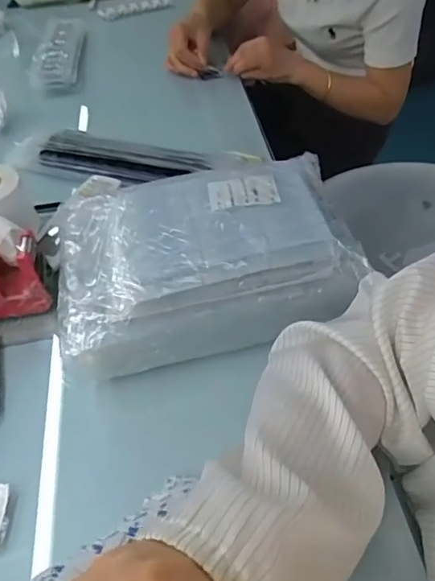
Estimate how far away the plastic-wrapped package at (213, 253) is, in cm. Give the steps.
Endpoints: (57, 303), (371, 269)
Actual size ≈ 32.4 cm
Apparent size = √((371 − 57)² + (303 − 269)²) = 316 px
Focal length ≈ 500 px
Distance = focal length × actual size / apparent size = 500 × 32.4 / 316 = 51.3 cm
